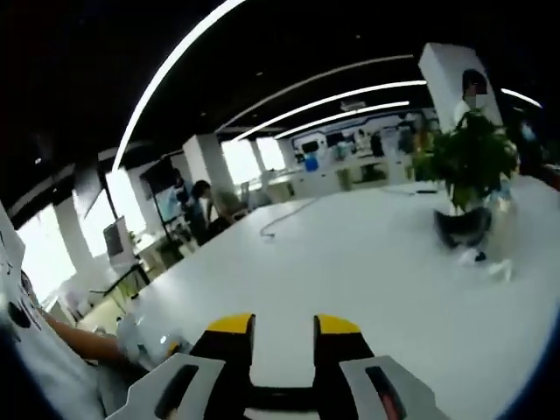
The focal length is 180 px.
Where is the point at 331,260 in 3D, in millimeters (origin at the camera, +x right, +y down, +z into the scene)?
(137, 96, 495)

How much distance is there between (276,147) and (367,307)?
18.899ft

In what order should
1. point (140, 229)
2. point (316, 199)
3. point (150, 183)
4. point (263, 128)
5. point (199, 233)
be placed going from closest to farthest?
point (316, 199) < point (150, 183) < point (199, 233) < point (140, 229) < point (263, 128)

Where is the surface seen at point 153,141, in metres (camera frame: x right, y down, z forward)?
(-2.957, -1.955, 3.182)

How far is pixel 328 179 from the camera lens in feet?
8.945

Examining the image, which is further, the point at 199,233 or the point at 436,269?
the point at 199,233

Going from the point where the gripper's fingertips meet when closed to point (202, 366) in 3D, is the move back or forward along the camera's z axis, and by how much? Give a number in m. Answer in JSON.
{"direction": "back", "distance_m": 0.079}

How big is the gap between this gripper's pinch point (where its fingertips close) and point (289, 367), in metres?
0.204

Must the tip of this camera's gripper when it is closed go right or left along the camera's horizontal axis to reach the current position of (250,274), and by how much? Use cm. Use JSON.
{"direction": "left", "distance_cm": 10.9}

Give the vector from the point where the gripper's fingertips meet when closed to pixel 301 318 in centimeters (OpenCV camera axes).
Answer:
(2.8, 12.9, 20.9)

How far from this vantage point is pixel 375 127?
4.321 meters

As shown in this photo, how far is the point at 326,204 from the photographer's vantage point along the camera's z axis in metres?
1.012

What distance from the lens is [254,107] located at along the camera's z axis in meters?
3.585

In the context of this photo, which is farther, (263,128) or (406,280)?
(263,128)

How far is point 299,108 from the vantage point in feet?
14.111

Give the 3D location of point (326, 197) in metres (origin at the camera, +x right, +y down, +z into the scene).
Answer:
(0.288, -0.183, 1.153)

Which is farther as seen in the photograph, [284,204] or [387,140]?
[387,140]

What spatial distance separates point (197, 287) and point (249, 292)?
0.760 ft

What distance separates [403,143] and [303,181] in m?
1.919

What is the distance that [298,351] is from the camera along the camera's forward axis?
0.859 ft

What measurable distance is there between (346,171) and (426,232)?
3.009 m

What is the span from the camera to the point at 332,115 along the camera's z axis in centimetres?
471.0

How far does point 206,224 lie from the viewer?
8.760 ft

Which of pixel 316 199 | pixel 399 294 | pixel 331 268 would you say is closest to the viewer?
pixel 399 294

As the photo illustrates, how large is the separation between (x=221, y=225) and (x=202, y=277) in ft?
6.353

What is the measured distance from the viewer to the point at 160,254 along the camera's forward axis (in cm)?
225.0

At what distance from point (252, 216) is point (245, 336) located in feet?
4.052
